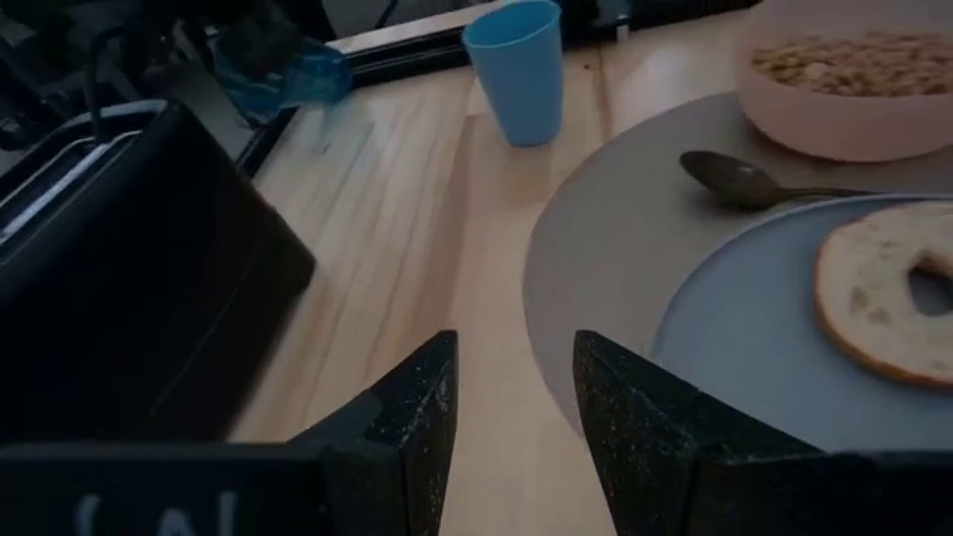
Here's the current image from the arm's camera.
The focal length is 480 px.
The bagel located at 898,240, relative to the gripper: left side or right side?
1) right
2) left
1) right
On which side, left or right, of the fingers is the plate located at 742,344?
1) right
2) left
1) right
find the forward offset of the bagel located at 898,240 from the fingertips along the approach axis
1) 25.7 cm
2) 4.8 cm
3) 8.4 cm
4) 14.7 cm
4) 14.7 cm
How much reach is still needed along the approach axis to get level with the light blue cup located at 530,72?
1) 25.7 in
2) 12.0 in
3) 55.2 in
2) 12.0 in
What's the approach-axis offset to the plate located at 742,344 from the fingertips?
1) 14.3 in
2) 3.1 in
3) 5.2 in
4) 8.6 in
3) 5.2 in
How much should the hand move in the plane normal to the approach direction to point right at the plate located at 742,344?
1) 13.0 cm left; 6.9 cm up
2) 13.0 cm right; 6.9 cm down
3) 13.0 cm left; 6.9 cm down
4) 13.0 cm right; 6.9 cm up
2) 13.0 cm right; 6.9 cm down
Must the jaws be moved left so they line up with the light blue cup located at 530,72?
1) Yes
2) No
2) No
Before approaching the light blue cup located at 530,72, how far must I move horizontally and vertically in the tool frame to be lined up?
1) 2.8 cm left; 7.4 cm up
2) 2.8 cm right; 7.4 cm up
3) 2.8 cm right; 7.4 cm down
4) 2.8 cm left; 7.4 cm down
2) 2.8 cm right; 7.4 cm up
